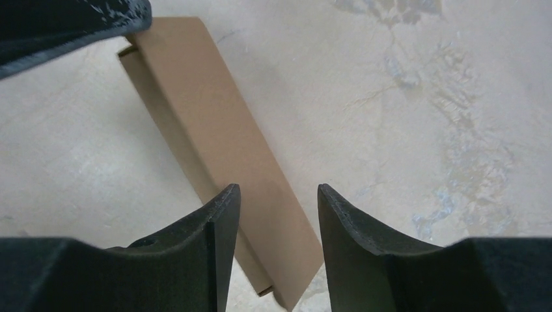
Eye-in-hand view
Could you tell me how far to the left or right the cardboard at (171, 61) is from the fingers?
left 6.0 centimetres
Forward distance along the gripper's axis, fingertips to the cardboard?
around 6.1 centimetres
